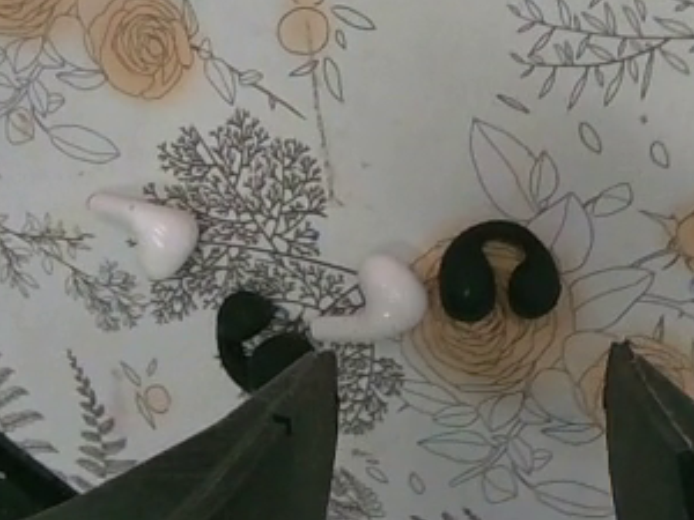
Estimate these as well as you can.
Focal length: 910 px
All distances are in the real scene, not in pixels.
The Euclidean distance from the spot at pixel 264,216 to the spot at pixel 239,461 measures 131 millimetres.
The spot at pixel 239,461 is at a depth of 100 millimetres.
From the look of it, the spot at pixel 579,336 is 202 millimetres from the camera.
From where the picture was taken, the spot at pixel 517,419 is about 211 millimetres away.
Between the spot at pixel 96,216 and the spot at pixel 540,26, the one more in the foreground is the spot at pixel 540,26.
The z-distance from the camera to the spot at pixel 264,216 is 226 millimetres.
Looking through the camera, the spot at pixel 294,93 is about 218 millimetres away.
